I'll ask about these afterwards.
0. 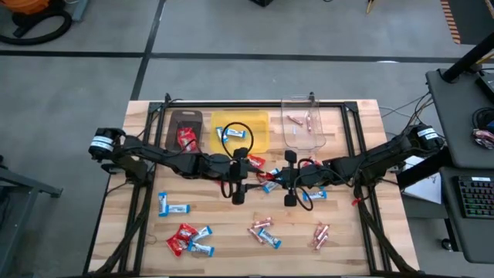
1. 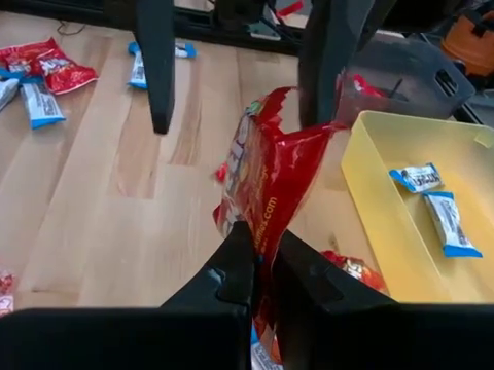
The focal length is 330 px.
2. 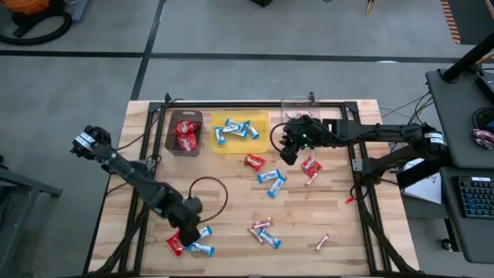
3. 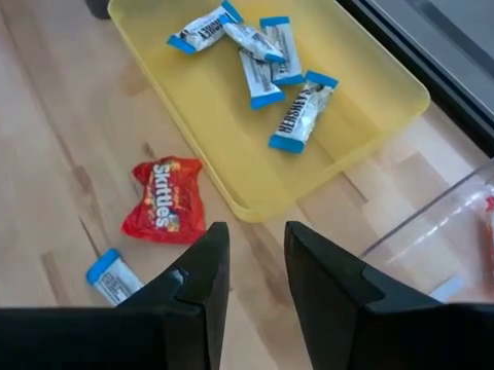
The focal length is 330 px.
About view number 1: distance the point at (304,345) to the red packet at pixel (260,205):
0.03 meters
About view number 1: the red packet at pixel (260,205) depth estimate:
0.08 meters
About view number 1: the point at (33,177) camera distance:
0.29 meters
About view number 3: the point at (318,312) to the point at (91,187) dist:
0.28 meters
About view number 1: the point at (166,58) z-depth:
0.10 meters
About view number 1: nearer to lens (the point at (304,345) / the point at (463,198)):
The point at (304,345)
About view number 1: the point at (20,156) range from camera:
0.31 meters
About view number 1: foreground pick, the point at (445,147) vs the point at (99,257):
The point at (99,257)
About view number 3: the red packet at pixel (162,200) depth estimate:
0.29 meters
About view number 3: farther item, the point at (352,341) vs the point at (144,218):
The point at (144,218)
